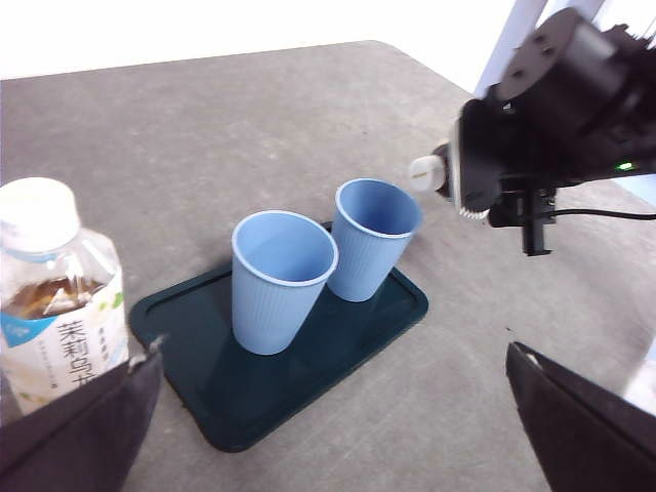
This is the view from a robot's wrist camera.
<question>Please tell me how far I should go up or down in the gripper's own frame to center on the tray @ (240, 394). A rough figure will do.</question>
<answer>18 cm down</answer>
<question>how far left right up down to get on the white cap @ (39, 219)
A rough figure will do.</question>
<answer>12 cm to the left / 1 cm up</answer>
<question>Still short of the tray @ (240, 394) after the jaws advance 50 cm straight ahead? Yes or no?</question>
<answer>no</answer>
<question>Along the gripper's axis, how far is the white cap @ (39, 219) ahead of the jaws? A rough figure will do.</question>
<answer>~8 cm</answer>
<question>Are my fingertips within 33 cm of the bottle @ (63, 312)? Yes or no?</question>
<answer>yes</answer>
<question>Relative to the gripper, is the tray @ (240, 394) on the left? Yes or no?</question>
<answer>yes</answer>
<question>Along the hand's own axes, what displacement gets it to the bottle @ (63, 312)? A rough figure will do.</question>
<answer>12 cm to the left / 3 cm down / 8 cm forward</answer>
